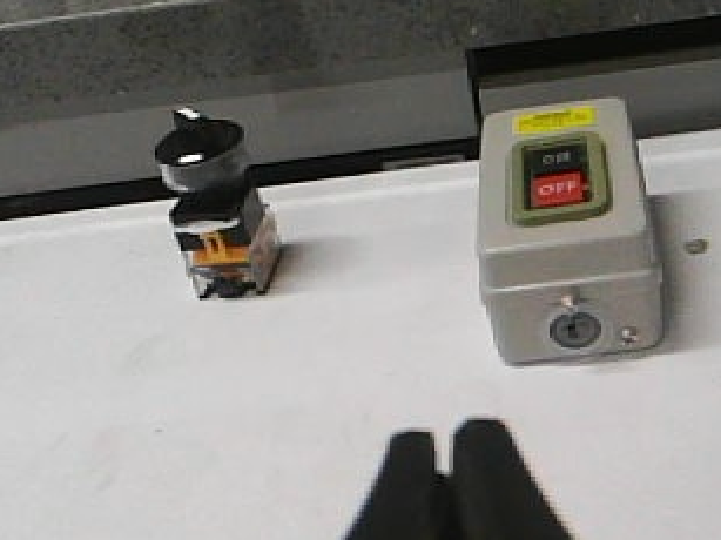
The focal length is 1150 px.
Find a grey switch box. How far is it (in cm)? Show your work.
Pixel: (571, 273)
Opposite edges: (477, 242), (649, 220)
Apparent size = sqrt((649 - 477)**2 + (242 - 220)**2) = 173 px
Actual size ~ 5.6 cm
Distance = focal length * actual size / apparent size = 1150 * 5.6 / 173 = 37.2 cm
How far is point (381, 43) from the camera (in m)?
0.492
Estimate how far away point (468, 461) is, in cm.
10.2
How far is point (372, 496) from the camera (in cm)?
9.6
